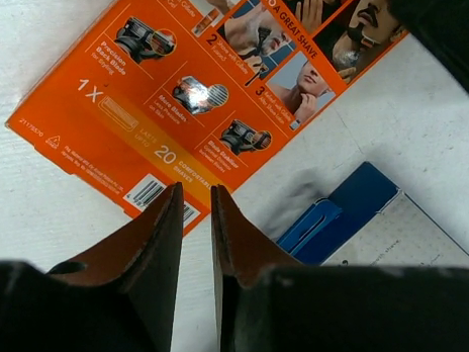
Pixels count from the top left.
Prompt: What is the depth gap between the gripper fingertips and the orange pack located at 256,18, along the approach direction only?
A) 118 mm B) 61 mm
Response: B) 61 mm

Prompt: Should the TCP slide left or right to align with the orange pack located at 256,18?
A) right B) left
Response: A) right

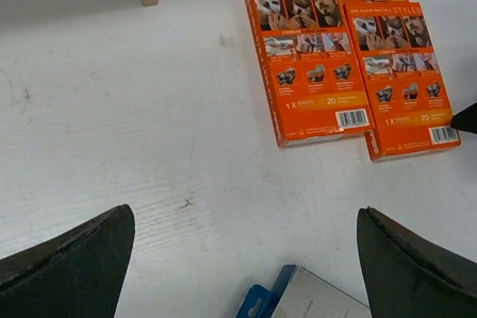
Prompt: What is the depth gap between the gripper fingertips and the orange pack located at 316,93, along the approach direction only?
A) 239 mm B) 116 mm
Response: A) 239 mm

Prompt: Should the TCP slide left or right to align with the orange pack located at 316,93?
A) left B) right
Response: B) right

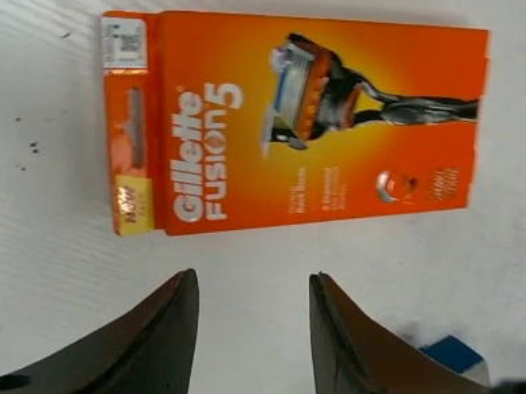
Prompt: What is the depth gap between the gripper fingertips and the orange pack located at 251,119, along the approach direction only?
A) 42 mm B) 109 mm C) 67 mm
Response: B) 109 mm

